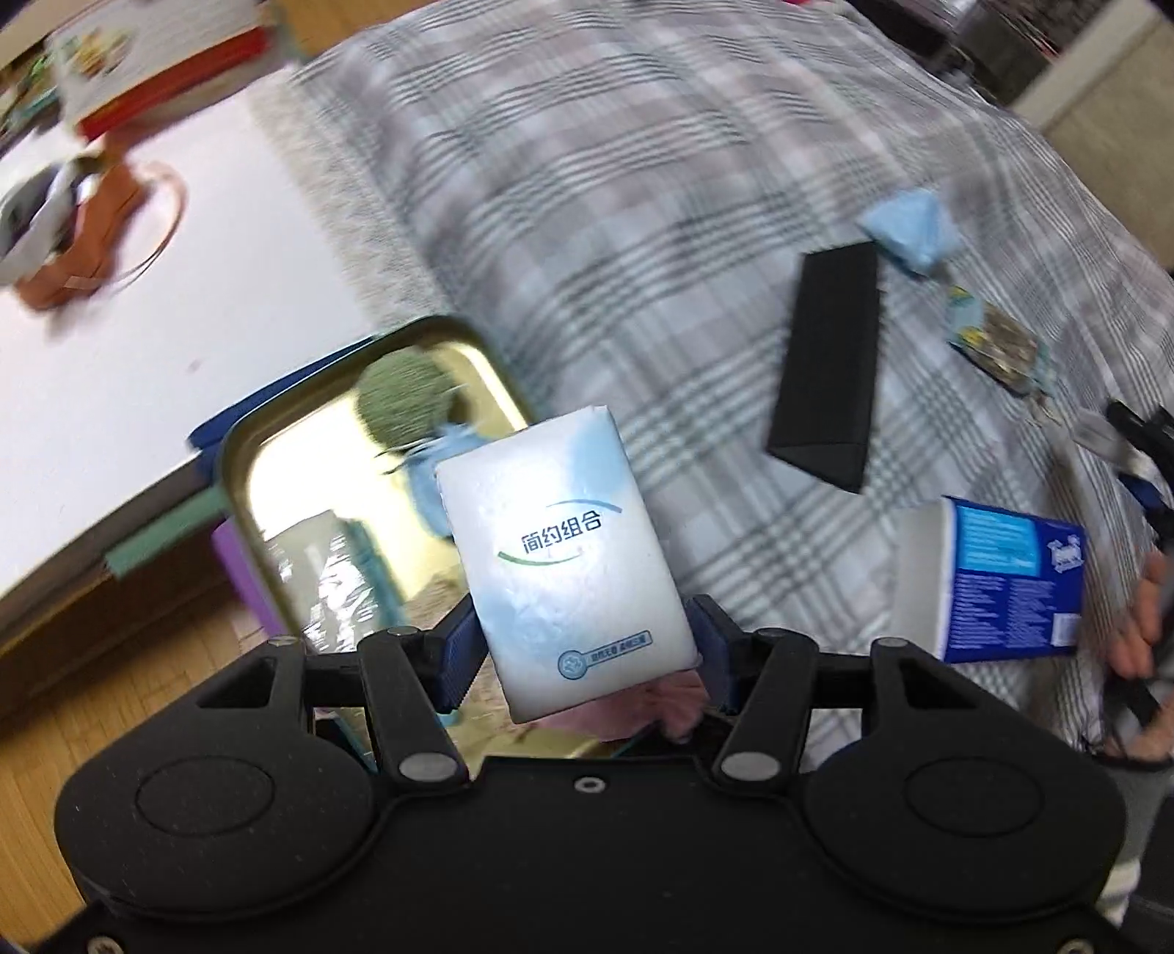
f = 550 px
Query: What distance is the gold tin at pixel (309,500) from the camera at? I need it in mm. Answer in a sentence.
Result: The distance from the camera to the gold tin at pixel (309,500) is 318 mm.
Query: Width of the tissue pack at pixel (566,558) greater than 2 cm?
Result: yes
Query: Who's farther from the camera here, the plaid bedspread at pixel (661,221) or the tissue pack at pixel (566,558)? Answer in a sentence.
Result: Comparing the plaid bedspread at pixel (661,221) with the tissue pack at pixel (566,558), the object at greater depth is the plaid bedspread.
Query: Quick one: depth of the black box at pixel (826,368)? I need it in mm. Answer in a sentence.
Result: The black box at pixel (826,368) appears at a camera distance of 294 mm.
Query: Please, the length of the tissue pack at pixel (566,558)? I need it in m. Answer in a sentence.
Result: The physical length of the tissue pack at pixel (566,558) comes to roughly 0.064 m.
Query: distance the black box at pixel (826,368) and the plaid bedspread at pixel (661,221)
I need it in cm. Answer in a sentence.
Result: The segment joining the black box at pixel (826,368) and the plaid bedspread at pixel (661,221) has a length of 14.4 cm.
